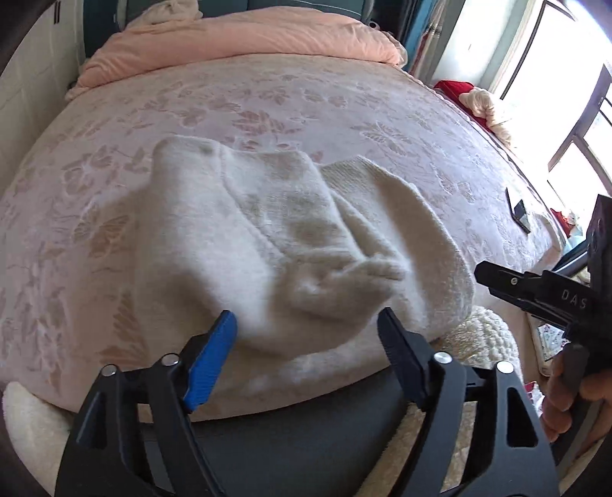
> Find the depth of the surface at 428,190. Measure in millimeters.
359 mm
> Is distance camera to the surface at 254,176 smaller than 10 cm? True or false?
False
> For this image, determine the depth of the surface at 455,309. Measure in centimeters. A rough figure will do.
20 cm
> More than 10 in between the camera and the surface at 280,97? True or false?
True
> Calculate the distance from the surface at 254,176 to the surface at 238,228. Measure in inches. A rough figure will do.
3 in
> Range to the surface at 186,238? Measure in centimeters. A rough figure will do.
13 cm
